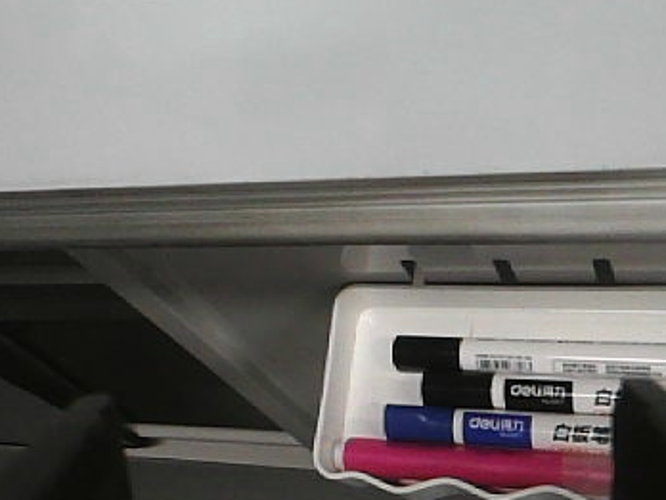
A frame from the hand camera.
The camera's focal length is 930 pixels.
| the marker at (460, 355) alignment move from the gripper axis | 4.5 cm right; 13.4 cm down |
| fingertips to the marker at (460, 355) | 29.4 cm |
